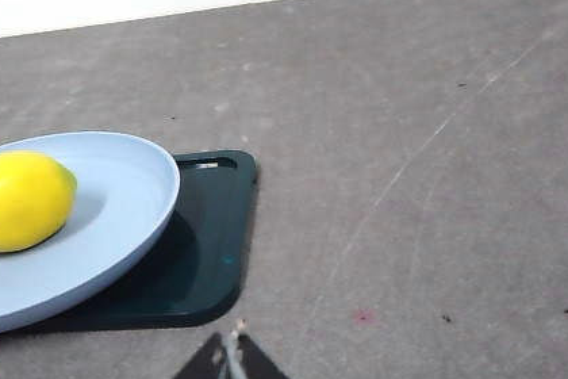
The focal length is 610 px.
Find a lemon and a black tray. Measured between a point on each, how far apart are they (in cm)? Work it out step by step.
Lemon: at (3, 199), depth ~ 32.9 cm
Black tray: at (203, 253), depth ~ 33.7 cm
Difference in the image plane ~ 11.1 cm
Depth difference = 33.7 - 32.9 = 0.8 cm
Distance = sqrt(difference in the image plane**2 + depth difference**2) = sqrt(11.1**2 + 0.8**2) = 11.1 cm
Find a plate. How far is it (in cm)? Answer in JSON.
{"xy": [125, 214], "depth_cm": 36.9}
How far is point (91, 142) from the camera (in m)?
0.419
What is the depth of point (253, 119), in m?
0.470
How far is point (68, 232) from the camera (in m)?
0.368
